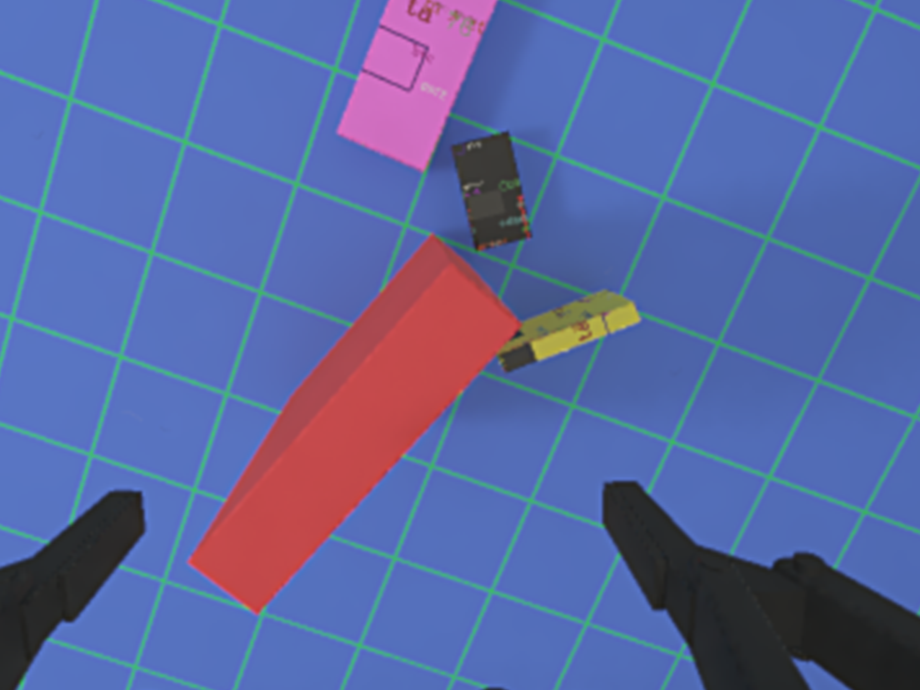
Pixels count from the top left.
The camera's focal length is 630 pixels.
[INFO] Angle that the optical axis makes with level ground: 76°
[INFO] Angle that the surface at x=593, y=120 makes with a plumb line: 90°
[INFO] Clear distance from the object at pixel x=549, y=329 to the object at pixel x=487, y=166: 4 centimeters
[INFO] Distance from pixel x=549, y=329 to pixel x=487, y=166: 8 centimeters
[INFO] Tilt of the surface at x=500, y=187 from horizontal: 0°
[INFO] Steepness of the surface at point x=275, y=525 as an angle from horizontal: 0°
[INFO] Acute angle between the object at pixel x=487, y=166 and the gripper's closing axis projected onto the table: 77°
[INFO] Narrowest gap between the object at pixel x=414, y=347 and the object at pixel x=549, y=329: 3 centimeters
